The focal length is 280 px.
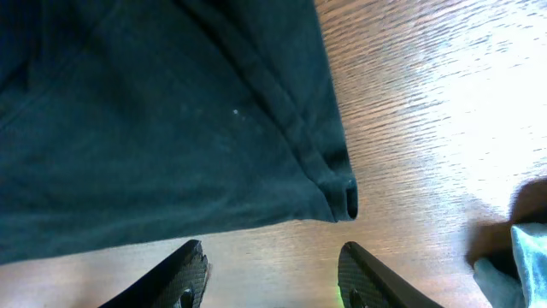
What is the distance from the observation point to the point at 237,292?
25.7 centimetres

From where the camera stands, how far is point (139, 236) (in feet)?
0.681

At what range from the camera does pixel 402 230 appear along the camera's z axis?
0.163 m

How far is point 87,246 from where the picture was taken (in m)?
0.231

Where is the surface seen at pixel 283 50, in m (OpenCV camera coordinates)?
(0.004, -0.037, 0.100)

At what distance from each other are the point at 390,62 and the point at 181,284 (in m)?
0.098

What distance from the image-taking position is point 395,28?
9.0cm

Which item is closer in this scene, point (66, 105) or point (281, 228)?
point (66, 105)

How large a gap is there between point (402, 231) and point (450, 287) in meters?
0.083

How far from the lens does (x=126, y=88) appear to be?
120 millimetres

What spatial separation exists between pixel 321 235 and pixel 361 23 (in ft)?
0.421

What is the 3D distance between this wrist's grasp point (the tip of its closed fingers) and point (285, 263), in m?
0.123

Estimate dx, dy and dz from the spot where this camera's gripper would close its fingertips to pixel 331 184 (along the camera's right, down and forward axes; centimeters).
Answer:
(3.0, -1.9, 4.3)

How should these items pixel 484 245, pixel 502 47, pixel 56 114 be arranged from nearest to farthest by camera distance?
pixel 502 47
pixel 56 114
pixel 484 245

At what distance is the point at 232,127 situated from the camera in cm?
12.6

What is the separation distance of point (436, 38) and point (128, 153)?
0.146 meters

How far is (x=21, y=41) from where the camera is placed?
11.0 cm

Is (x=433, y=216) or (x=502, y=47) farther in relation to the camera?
(x=433, y=216)

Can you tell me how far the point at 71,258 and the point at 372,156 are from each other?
0.923ft

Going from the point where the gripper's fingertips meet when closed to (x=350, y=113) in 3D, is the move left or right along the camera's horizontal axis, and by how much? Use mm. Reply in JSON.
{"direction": "right", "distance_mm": 33}

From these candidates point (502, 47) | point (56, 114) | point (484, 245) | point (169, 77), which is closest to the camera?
point (502, 47)

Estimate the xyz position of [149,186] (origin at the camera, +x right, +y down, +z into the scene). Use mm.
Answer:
(-71, 19, 162)

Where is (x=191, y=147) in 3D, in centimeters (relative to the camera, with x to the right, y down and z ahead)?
(-3.9, -0.3, 13.7)

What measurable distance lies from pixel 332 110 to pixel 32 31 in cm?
12.2

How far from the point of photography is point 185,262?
0.078m

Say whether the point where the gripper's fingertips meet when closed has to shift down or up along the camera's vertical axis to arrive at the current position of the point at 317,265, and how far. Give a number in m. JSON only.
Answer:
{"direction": "down", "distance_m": 0.048}

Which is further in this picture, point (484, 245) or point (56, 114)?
point (484, 245)
